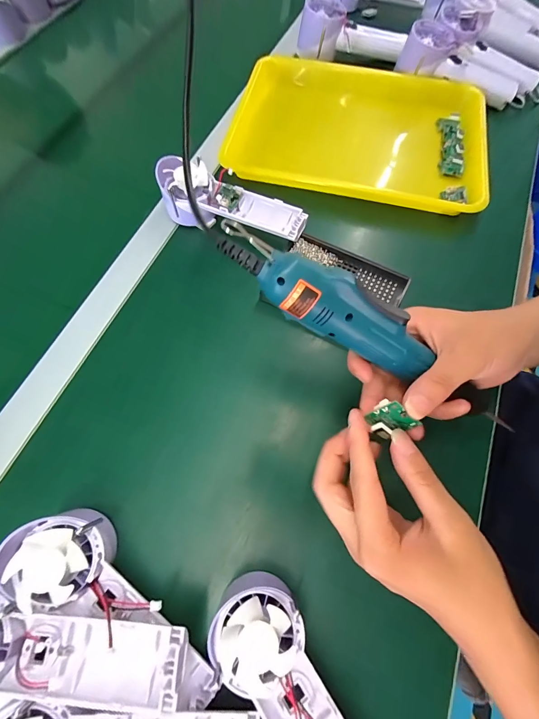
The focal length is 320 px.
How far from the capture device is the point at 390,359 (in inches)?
9.11

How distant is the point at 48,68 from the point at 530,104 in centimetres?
83.1

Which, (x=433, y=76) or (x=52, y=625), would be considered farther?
(x=433, y=76)

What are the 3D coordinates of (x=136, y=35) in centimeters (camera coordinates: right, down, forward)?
(-30.3, -74.0, 73.8)

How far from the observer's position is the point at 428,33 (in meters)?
0.461

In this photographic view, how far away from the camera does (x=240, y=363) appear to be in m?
0.381

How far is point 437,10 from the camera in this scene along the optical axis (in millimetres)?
553

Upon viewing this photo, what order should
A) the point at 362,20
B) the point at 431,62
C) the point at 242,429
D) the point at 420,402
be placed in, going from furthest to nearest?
the point at 362,20 → the point at 431,62 → the point at 242,429 → the point at 420,402

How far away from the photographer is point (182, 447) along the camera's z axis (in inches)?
13.80

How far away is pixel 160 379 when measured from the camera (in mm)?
367

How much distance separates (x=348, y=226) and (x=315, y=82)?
0.249 m

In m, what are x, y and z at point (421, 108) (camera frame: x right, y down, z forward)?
(0.231, -0.382, 0.491)

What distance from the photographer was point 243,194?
1.232ft

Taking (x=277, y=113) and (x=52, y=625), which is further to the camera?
(x=277, y=113)

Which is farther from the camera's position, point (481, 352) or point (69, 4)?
point (69, 4)

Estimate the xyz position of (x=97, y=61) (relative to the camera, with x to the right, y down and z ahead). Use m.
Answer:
(-0.358, -0.621, 0.673)

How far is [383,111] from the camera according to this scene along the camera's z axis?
0.506m

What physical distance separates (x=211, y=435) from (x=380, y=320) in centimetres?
22.9

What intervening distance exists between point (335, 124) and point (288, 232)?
0.333 meters

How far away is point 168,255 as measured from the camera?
0.354 metres

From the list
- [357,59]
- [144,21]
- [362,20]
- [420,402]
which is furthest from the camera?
[144,21]

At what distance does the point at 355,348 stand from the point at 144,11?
99.3 centimetres

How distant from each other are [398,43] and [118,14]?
1.933 ft
